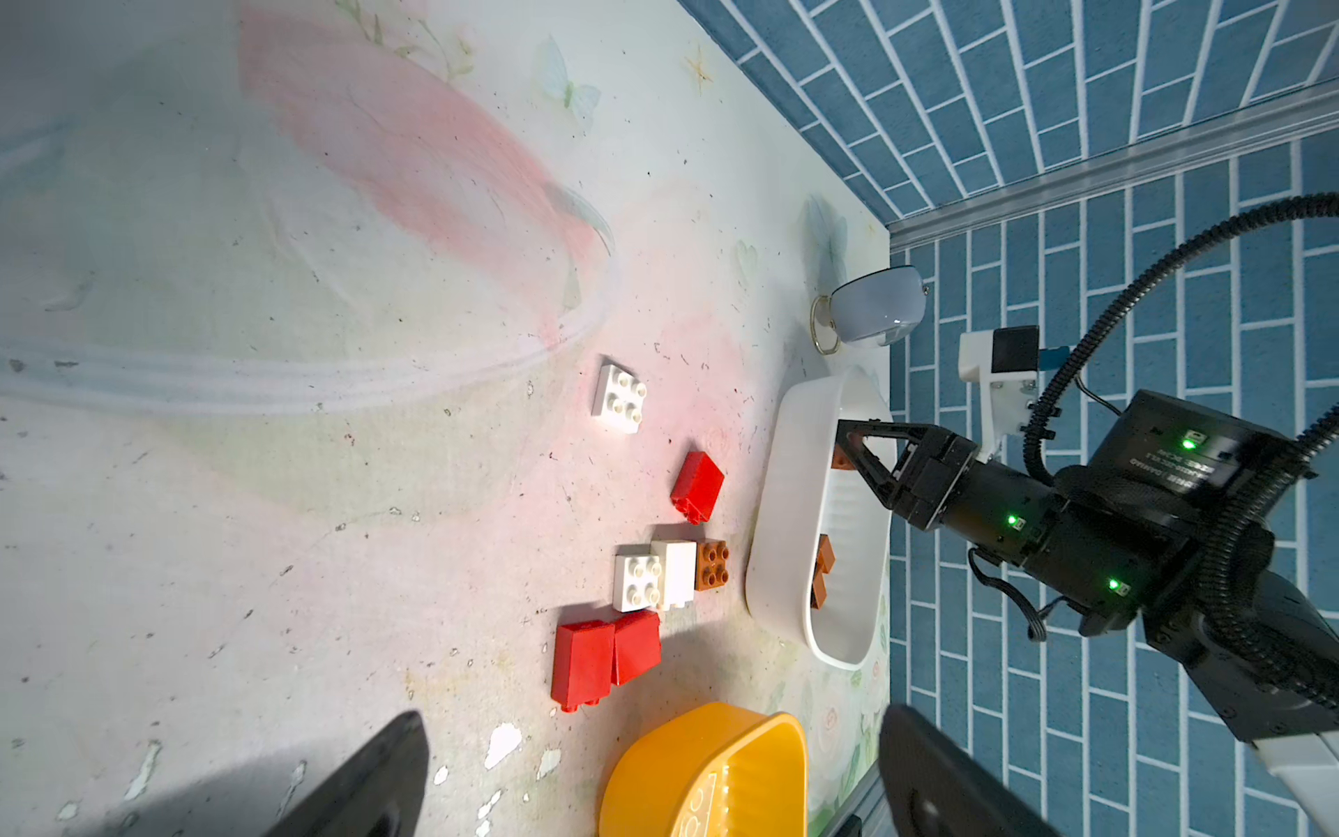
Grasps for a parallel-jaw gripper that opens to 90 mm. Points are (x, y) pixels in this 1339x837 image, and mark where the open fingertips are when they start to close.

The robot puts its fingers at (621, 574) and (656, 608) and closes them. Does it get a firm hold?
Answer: No

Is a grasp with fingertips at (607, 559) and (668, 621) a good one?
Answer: Yes

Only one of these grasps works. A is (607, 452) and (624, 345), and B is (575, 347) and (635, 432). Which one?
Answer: A

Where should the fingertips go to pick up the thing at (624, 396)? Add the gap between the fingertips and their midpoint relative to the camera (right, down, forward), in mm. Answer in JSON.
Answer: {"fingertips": [[610, 435], [626, 363]], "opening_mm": 46, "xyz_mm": [-22, -34, 302]}

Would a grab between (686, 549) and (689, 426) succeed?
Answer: No

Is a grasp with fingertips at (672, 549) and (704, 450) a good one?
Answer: No

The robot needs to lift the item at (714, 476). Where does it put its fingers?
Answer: [[667, 458], [714, 515]]

